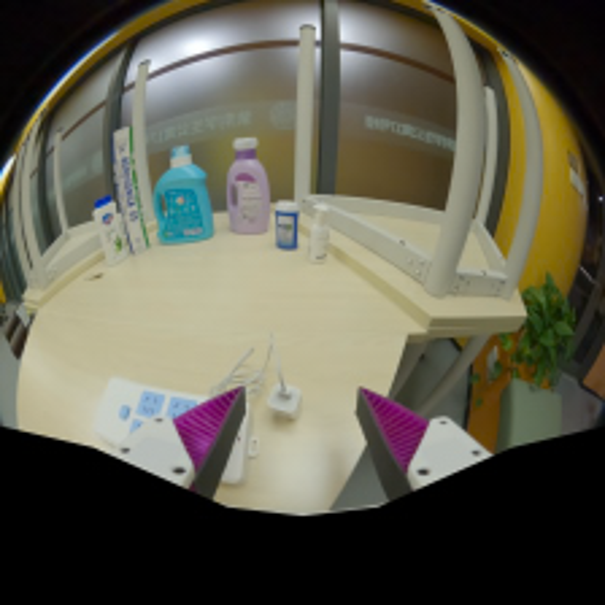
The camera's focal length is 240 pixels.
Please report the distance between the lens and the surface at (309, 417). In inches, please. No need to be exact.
I'd estimate 10 in.
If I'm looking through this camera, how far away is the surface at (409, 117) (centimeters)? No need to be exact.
The depth is 64 cm.
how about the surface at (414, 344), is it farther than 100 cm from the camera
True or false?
false
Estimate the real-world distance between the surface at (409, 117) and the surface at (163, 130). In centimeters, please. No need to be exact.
Approximately 101 cm.
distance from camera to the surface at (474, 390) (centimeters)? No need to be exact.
The surface at (474, 390) sits about 94 cm away.
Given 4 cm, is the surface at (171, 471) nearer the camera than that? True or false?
false
